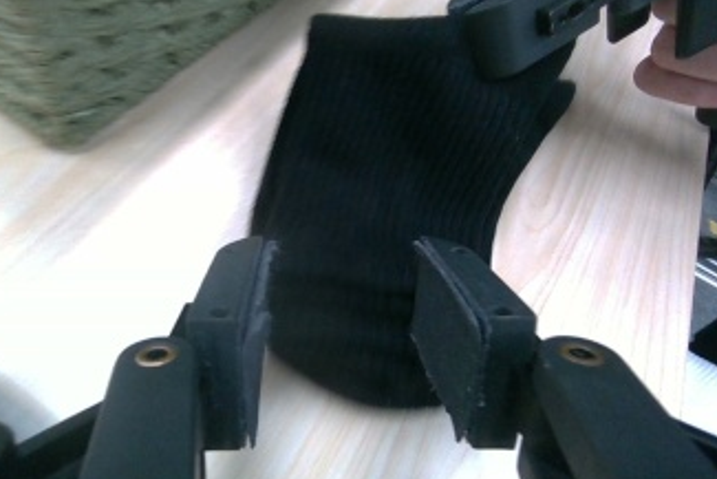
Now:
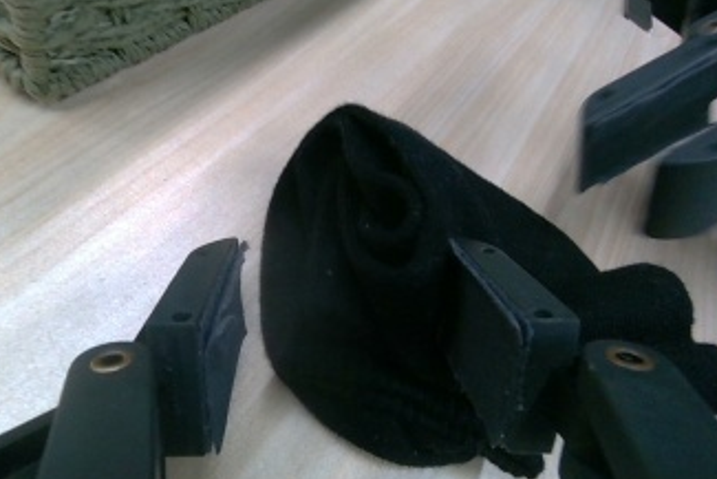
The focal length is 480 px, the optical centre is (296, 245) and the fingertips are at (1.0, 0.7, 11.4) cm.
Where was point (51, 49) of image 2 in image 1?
[69, 108]
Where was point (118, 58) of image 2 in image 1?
[121, 104]
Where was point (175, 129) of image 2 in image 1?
[175, 153]
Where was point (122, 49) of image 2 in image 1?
[123, 97]
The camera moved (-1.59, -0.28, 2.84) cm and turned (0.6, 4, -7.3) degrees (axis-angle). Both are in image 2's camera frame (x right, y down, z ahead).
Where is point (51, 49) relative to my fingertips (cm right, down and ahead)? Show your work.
In image 1: (69, 108)
Lens distortion: small
Corrected for the turn = (69, 108) rotated by (-0.6, -4, 7.3) degrees = (47, 78)
Disparity in y = 78 - 49 = 29 px
Pixels from centre = 78 - 245 = -167 px
Depth = (focal length * move down - pixels from centre * move ahead) / disparity = (480 * (-0.28) - (-167) * 2.84) / 29 = (-134.4 - (-474.28)) / 29 = 339.88 / 29 = 11.7 cm
Right of the camera = (x - centre x) * depth / focal length = (51 - 296) * 11.7 / 480 = -6.0 cm
Down from the camera = (y - centre y) * depth / focal length = (49 - 245) * 11.7 / 480 = -4.8 cm
From the fingertips = (right, down, depth) - fingertips = (-6.0, -4.8, 11.7) - (1.0, 0.7, 11.4) = (-7.0, -5.5, 0.3) cm
Between the fingers? no
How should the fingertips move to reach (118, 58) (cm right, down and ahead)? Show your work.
In image 1: (121, 104)
Lens distortion: small
Corrected for the turn = (121, 104) rotated by (-0.6, -4, 7.3) degrees = (102, 82)
Disparity in y = 82 - 58 = 24 px
Pixels from centre = 82 - 245 = -163 px
Depth = (focal length * move down - pixels from centre * move ahead) / disparity = (480 * (-0.28) - (-163) * 2.84) / 24 = (-134.4 - (-462.92)) / 24 = 328.52 / 24 = 13.7 cm
Right of the camera = (x - centre x) * depth / focal length = (118 - 296) * 13.7 / 480 = -5.1 cm
Down from the camera = (y - centre y) * depth / focal length = (58 - 245) * 13.7 / 480 = -5.3 cm
From the fingertips = (right, down, depth) - fingertips = (-5.1, -5.3, 13.7) - (1.0, 0.7, 11.4) = (-6.1, -6.0, 2.3) cm
Between the fingers? no
